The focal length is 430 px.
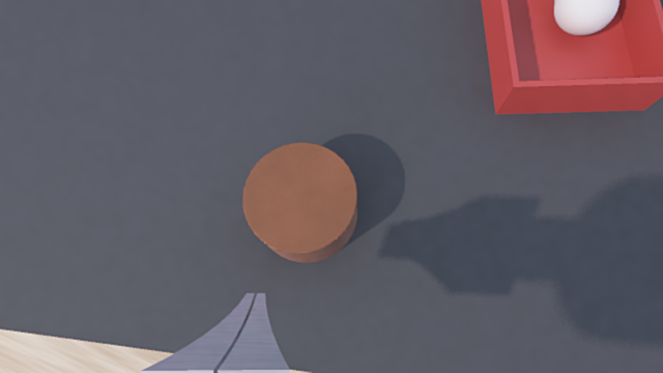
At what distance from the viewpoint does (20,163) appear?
0.830 feet

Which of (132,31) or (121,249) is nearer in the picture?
(121,249)

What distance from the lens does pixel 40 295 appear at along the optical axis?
22.9 centimetres

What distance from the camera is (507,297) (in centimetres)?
21.4

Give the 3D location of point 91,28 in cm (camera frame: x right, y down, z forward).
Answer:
(-15.5, -10.2, 27.9)

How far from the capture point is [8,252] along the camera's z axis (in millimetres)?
237

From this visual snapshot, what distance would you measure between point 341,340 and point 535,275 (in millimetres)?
102

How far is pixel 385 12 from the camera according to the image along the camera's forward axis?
0.269 m

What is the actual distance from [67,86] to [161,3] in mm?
79

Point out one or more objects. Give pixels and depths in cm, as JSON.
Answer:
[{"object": "cylinder", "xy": [301, 201], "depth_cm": 20.2}]

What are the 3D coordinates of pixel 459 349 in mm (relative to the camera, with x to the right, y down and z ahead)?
(62, 79, 208)

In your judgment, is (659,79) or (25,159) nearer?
(659,79)

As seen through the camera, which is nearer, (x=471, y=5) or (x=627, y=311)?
(x=627, y=311)

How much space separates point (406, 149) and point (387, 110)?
26 millimetres

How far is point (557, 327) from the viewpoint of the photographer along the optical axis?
0.209m

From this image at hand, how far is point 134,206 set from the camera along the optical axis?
24.1cm

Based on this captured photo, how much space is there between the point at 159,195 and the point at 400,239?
0.443 feet

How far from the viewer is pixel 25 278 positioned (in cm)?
23.2
